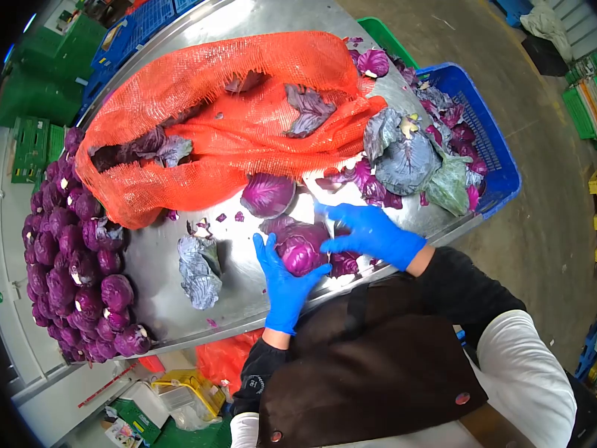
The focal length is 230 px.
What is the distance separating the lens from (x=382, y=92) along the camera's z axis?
475mm

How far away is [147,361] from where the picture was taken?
6.996ft

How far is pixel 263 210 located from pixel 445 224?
43.8 cm

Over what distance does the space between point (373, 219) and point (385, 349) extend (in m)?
0.19

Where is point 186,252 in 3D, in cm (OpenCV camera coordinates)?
(-28.0, 7.1, 51.9)

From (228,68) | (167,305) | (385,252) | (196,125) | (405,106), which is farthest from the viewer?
(167,305)

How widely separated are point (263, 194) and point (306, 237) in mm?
176

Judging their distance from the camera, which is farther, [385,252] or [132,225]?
[132,225]

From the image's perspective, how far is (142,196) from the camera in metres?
0.47

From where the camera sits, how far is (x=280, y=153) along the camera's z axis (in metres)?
0.45

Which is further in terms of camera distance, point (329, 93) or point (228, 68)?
point (329, 93)

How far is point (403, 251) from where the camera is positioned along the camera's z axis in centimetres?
31.0

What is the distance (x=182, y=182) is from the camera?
1.540 ft

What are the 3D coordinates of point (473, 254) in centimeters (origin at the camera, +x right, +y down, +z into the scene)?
(129.9, 22.8, 133.3)

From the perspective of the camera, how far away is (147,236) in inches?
24.88

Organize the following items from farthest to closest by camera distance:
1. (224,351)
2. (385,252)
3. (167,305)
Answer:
(224,351), (167,305), (385,252)

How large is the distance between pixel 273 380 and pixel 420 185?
0.43 m

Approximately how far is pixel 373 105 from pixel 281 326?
1.454ft

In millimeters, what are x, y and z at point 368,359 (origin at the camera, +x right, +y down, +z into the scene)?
(77, 157, 221)

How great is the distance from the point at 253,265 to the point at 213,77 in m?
0.45

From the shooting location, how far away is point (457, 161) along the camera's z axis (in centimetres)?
36.8

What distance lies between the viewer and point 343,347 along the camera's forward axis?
264 mm

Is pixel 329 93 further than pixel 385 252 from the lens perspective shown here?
Yes
